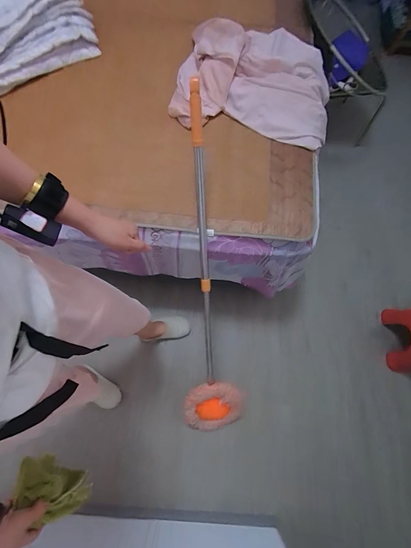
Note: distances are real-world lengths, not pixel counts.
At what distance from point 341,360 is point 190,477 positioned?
85.3cm

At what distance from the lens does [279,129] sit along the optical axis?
2.724 feet

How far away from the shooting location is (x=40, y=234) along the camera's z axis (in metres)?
0.377

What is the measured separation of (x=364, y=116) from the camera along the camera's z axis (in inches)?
47.72

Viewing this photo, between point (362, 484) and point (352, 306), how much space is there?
73.5 cm

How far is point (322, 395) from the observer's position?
126.3 cm

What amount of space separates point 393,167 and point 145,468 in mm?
1865

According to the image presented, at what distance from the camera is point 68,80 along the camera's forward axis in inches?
43.98

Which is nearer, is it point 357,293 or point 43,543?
point 43,543

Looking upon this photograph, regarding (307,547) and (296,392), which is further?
(296,392)

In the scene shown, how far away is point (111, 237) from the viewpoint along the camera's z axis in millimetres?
442

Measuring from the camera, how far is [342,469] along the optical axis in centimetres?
111.1

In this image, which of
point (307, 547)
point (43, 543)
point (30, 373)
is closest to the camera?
point (30, 373)

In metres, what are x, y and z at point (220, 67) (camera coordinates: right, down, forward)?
(0.047, -0.645, 0.832)

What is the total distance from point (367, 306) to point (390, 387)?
36.4cm

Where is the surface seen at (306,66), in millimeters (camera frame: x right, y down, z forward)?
(327, -670, 856)

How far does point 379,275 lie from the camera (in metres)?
1.328

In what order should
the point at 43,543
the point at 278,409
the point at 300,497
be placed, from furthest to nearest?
1. the point at 278,409
2. the point at 300,497
3. the point at 43,543

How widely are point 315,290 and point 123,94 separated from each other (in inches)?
50.61

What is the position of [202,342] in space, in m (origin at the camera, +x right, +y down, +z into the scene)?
(-0.015, 0.311, 1.203)

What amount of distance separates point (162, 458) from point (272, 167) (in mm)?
1235

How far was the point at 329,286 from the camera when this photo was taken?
138.2 cm

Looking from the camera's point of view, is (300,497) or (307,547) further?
(300,497)
